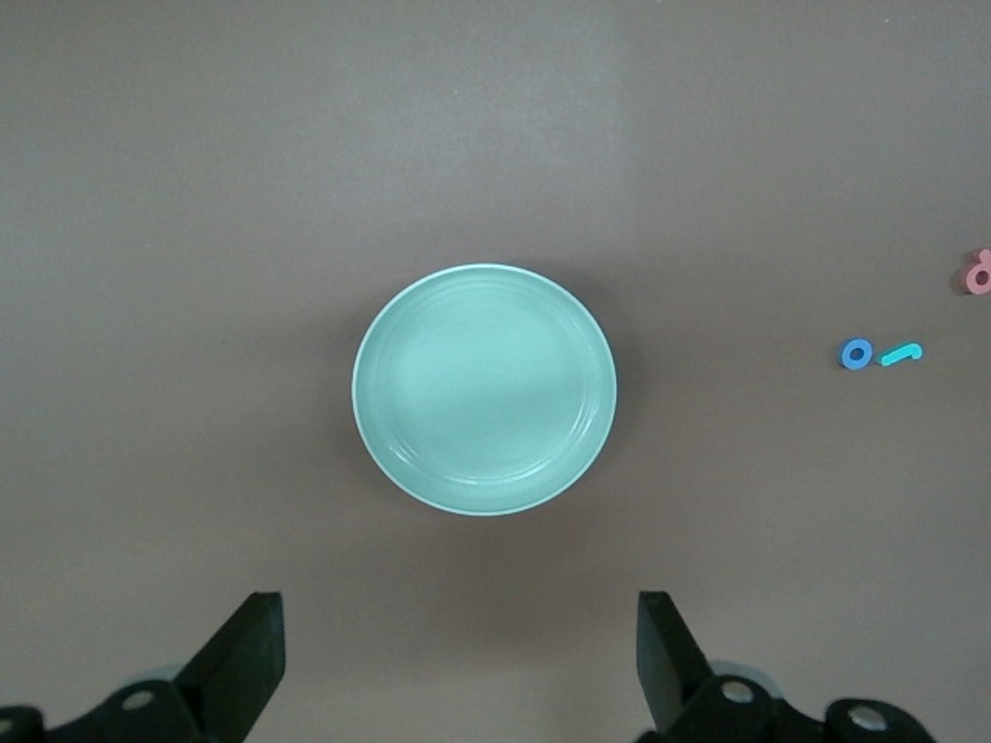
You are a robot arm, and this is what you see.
Q1. Distance of the green plate at 483,387 from the lens? Say it as you would aloud.
A1. forty-seven centimetres

Q2. Judging by the image, how wide do you think the green plate at 483,387 is? Say it as you would aloud.
A2. twenty centimetres

